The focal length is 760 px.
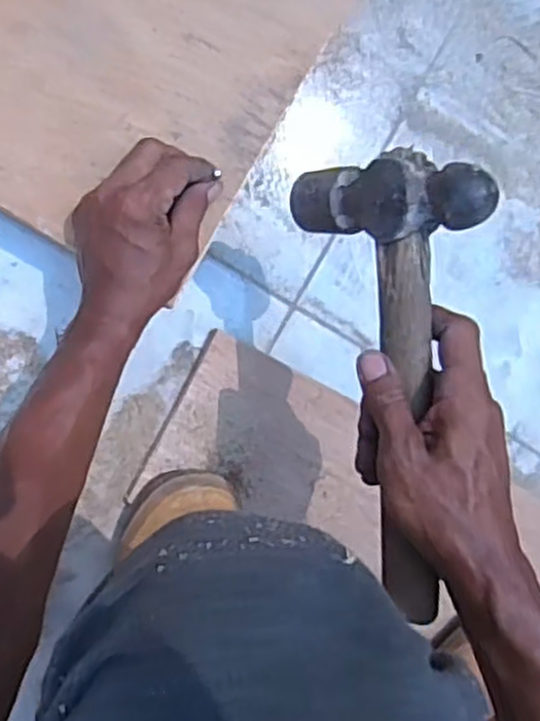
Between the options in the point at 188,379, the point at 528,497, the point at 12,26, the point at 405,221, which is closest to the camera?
the point at 405,221

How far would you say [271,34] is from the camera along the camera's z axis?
20.54 inches

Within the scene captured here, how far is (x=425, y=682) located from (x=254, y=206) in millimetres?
440

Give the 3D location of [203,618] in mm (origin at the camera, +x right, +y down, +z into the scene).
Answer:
(-19, 70, 212)

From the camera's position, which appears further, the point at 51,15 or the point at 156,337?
the point at 156,337

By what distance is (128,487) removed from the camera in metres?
0.587

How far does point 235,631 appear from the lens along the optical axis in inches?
8.29

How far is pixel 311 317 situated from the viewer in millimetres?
619

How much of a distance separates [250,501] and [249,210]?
8.93 inches

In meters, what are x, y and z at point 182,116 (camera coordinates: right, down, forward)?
(-0.061, -0.169, 0.511)

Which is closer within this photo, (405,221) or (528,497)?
(405,221)

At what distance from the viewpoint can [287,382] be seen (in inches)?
23.55

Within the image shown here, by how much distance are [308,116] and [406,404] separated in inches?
11.62

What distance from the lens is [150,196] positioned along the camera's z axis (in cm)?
44.3

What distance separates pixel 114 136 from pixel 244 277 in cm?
15.8

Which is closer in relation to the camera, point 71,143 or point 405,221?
point 405,221

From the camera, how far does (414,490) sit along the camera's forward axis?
0.394 m

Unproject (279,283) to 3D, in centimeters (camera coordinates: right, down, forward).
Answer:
(0.6, -6.3, 60.9)

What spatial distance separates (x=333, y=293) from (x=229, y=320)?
0.288ft

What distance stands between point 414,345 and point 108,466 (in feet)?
0.905

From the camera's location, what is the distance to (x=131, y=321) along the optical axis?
461mm

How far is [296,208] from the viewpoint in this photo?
0.457m

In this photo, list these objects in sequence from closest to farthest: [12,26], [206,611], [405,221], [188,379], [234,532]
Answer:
[206,611]
[234,532]
[405,221]
[12,26]
[188,379]
